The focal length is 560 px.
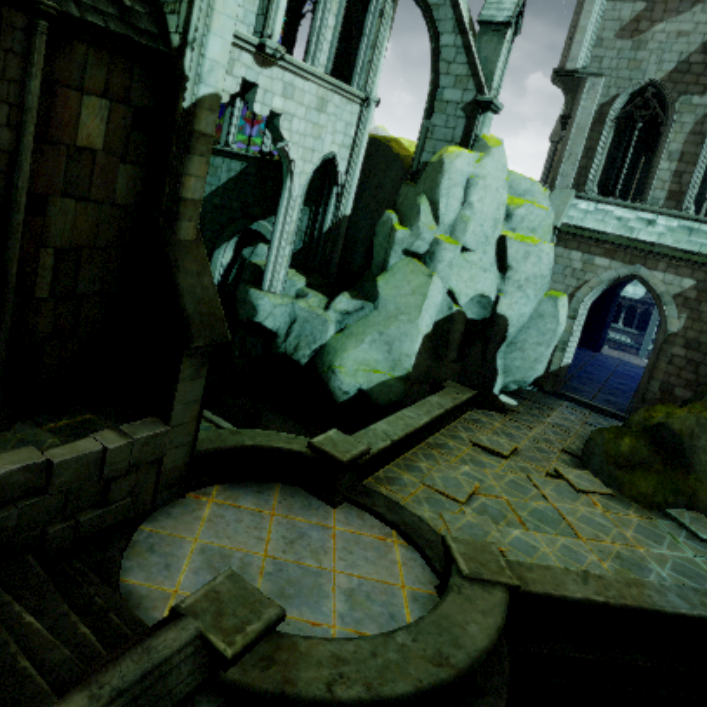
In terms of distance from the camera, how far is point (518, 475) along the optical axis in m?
14.5

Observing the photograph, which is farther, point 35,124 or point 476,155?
point 476,155

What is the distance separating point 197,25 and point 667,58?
60.2ft

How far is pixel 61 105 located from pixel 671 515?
15.2 m

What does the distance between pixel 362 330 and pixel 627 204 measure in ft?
36.5

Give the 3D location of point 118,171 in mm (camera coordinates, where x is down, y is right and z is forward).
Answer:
(-2846, -3672, 8162)

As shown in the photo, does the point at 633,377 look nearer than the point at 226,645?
No

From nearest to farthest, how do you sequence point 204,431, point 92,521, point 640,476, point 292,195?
point 92,521
point 204,431
point 640,476
point 292,195

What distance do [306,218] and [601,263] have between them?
11.0m

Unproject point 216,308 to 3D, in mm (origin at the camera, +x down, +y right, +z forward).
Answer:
(-773, -2304, 9093)

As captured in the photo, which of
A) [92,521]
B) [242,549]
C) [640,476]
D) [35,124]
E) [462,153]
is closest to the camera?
[35,124]

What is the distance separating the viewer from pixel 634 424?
16.7m

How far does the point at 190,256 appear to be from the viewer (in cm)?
890

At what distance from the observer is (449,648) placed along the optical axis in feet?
24.1

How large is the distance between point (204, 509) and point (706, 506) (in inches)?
474

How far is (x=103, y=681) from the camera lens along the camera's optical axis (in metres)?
5.37

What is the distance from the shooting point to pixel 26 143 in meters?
6.62

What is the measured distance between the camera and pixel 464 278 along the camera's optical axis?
17714 millimetres

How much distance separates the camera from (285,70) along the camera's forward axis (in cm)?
1550

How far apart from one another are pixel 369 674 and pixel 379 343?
439 inches

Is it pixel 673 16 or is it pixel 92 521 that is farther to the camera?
pixel 673 16

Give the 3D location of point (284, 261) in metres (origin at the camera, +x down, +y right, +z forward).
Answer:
(-3.23, -2.45, 18.86)

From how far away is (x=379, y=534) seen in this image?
35.2ft
